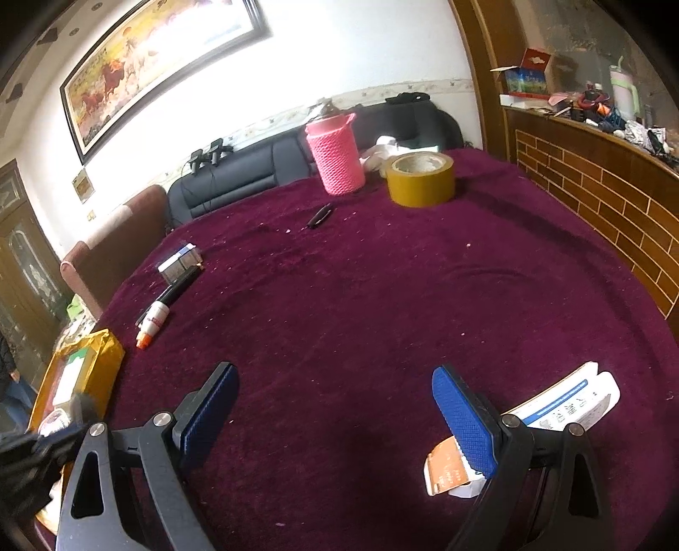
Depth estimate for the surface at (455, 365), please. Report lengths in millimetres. About 167 millimetres
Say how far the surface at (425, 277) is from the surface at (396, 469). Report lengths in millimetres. About 174 millimetres
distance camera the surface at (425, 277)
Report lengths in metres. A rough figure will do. About 0.24 metres
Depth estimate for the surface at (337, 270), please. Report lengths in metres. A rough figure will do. About 0.29 metres
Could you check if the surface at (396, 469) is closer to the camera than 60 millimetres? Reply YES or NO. NO
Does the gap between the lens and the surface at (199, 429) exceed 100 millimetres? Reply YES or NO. NO
